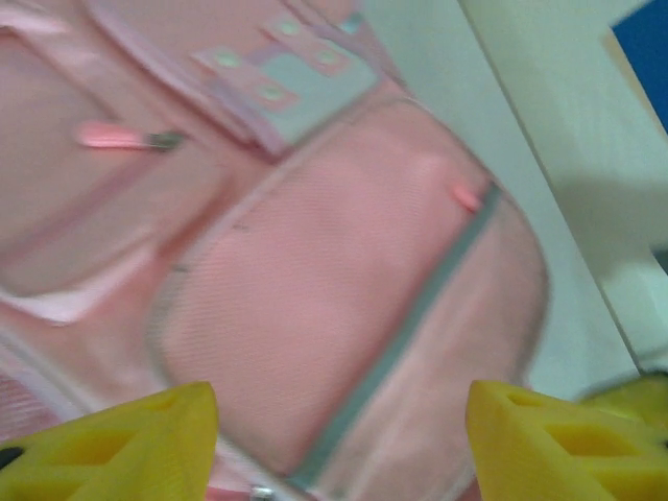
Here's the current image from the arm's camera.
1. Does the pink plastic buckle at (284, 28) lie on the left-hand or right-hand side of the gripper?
Left
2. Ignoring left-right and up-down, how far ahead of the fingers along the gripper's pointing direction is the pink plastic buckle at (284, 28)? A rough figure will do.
24 cm
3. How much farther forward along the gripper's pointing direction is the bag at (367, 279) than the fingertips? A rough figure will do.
10 cm
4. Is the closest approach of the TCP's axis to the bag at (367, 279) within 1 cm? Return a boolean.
False
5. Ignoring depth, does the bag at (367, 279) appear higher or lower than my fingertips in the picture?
Higher
